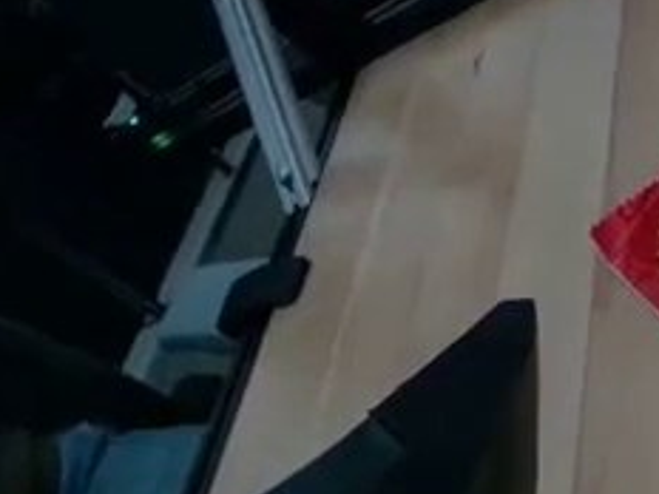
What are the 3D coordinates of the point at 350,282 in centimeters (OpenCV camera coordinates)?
(1.2, 1.6, 44.1)

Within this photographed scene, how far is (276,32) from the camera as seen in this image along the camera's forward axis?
0.558 meters

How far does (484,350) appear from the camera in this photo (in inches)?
3.51

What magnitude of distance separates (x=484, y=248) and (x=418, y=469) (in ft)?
1.033

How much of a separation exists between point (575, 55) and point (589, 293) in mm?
140

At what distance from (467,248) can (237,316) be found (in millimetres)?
149

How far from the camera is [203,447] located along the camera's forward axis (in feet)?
1.477

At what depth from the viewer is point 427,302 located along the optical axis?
1.266ft

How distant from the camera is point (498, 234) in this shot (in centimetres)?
37.5

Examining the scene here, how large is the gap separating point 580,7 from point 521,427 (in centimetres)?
38.0

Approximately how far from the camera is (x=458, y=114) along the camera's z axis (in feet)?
1.493

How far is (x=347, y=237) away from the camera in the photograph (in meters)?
0.468

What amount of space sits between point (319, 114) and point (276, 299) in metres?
0.142

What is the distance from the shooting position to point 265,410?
0.433 metres

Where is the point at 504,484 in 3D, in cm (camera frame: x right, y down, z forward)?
(1.5, 2.0, 7.9)

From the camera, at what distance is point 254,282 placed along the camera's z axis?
49.3 centimetres

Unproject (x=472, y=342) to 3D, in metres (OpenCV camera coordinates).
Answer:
(0.015, 0.010, 0.093)
